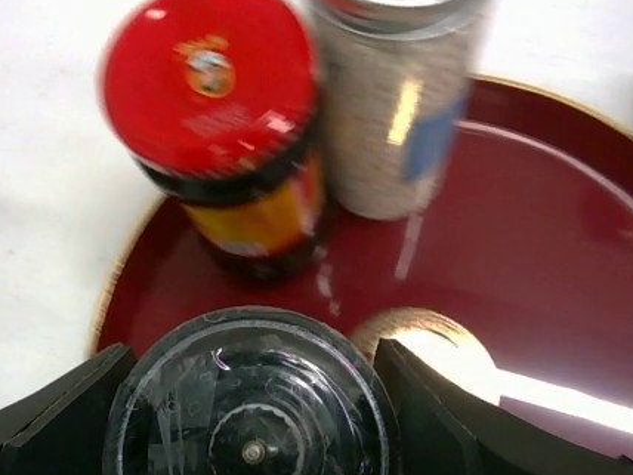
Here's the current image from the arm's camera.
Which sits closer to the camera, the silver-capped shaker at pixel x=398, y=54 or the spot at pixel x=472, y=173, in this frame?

silver-capped shaker at pixel x=398, y=54

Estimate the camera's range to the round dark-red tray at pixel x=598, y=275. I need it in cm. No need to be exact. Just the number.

28

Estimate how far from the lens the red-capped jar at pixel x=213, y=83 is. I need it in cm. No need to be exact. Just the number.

17

